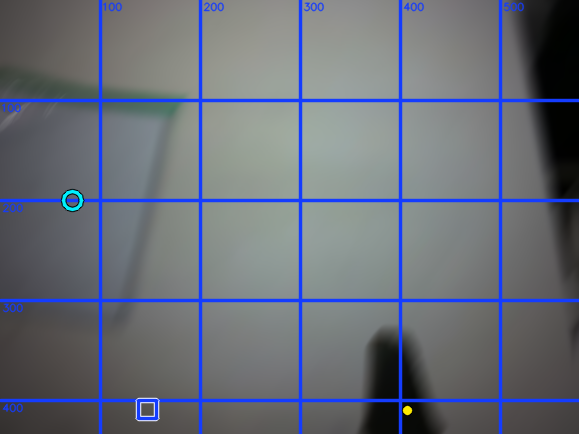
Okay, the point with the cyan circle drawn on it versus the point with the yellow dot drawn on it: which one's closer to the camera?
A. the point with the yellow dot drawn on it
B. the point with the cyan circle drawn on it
A
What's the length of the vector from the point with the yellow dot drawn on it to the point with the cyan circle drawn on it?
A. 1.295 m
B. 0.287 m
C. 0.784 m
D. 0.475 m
D
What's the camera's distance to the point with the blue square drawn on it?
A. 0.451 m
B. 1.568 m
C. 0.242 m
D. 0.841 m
A
